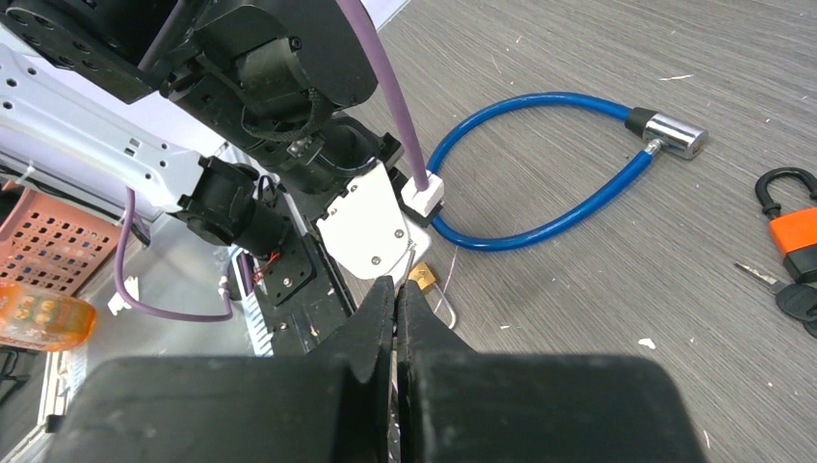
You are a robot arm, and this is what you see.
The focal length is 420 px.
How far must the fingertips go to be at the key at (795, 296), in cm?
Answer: 27.2 cm
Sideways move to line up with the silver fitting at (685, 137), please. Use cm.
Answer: 22.2 cm right
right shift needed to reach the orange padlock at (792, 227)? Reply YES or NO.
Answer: YES
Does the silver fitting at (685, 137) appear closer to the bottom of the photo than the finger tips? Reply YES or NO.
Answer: NO
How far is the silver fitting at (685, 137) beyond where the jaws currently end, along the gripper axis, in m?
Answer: 0.182 m
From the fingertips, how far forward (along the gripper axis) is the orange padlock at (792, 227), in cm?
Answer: 9.2 cm
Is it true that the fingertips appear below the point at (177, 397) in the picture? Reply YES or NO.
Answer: NO
